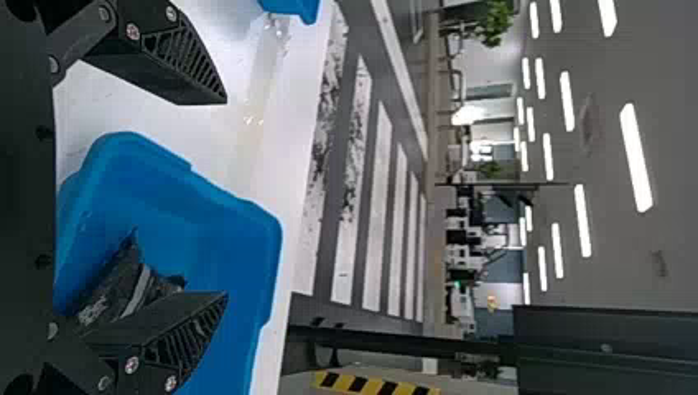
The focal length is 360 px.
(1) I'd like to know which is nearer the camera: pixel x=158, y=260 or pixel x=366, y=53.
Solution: pixel x=158, y=260
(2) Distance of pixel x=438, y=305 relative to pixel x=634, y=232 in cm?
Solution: 401
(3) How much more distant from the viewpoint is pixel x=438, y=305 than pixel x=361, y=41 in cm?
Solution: 391
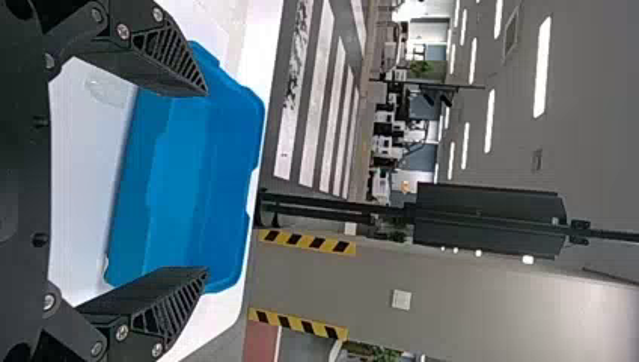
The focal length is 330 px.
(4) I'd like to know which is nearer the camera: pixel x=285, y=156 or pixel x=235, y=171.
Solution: pixel x=235, y=171
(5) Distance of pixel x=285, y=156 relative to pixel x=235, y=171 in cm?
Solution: 253
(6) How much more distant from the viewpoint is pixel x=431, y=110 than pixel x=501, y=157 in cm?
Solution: 291
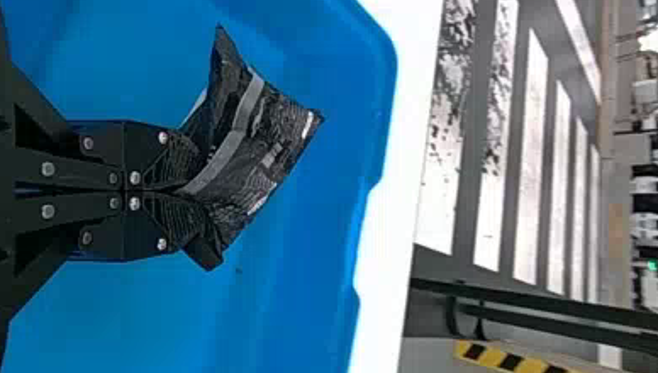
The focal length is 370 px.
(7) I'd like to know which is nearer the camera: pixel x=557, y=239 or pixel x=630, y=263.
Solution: pixel x=557, y=239
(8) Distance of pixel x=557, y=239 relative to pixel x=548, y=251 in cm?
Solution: 34
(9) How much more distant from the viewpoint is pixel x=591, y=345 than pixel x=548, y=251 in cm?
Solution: 120
